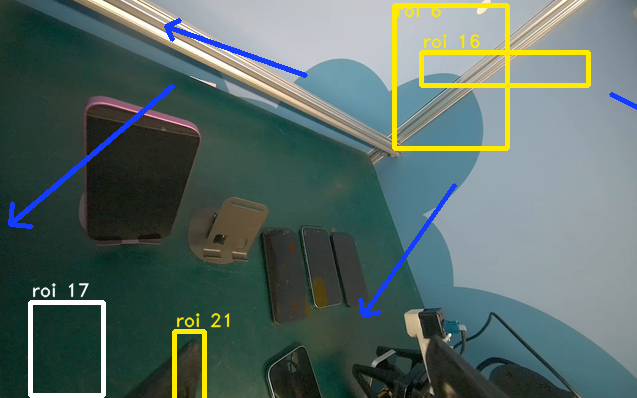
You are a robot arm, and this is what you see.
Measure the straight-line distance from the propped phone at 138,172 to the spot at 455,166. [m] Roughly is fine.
0.72 meters

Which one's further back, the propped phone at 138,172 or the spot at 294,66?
the spot at 294,66

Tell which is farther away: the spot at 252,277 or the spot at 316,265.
the spot at 316,265

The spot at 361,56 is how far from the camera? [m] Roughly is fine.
0.48 meters

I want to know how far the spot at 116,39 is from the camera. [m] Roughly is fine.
0.34 meters

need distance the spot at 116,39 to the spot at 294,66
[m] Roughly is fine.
0.29 meters

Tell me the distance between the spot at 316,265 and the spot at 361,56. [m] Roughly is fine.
0.42 meters

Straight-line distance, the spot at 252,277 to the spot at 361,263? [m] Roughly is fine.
0.28 meters

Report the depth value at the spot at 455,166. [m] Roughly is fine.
0.64 meters

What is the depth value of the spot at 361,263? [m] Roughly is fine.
0.53 meters

